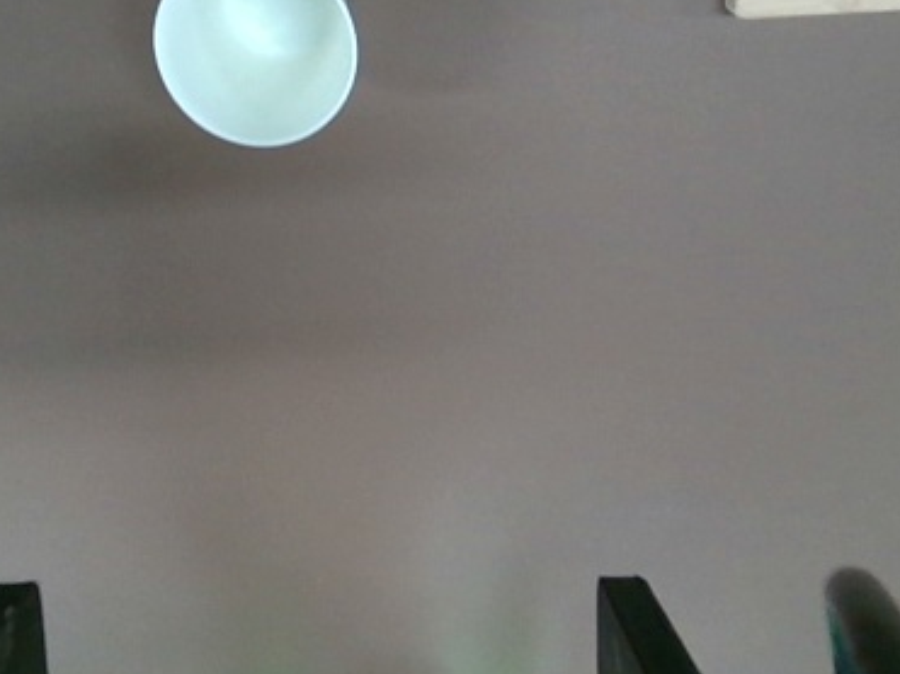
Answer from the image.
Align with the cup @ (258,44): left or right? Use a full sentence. The lateral correction needed for the cup @ (258,44) is to the left.
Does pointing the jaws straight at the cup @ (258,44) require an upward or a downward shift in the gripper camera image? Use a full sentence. In the camera picture, the jaws need to travel toward the cup @ (258,44) by going up.
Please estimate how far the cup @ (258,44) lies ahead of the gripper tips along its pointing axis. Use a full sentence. Along where the gripper points, the separation between its tips and the cup @ (258,44) is 0.277 m.
